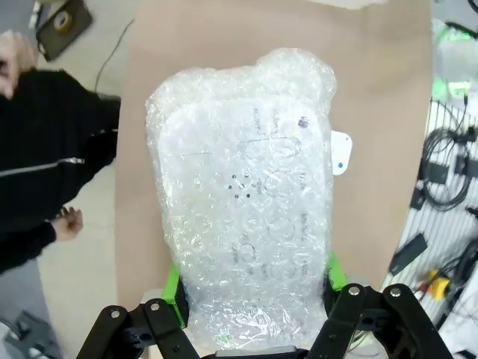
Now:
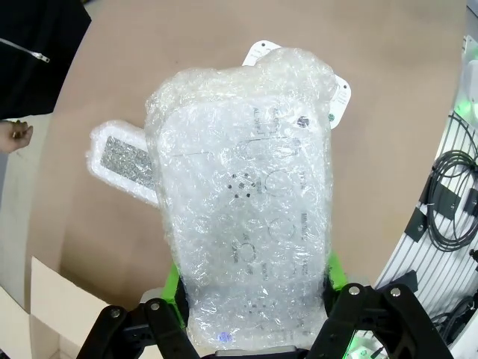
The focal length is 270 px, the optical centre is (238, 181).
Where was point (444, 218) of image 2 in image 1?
[438, 185]
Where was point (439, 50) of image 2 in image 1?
[414, 66]
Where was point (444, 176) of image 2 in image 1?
[432, 152]
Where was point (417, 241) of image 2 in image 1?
[419, 209]
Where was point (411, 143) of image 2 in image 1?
[400, 153]
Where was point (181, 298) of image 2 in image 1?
on the gripper
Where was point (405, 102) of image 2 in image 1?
[391, 123]
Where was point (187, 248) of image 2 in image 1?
moved
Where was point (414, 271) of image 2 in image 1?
[422, 233]
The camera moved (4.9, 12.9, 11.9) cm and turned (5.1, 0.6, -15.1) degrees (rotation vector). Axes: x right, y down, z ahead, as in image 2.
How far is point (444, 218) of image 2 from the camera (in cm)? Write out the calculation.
Match in image 1: (438, 185)
Lens distortion: too large to triangulate
Depth ≈ 51.2 cm
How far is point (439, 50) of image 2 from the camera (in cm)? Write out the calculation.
Match in image 1: (414, 66)
Lens distortion: too large to triangulate
Depth ≈ 32.8 cm
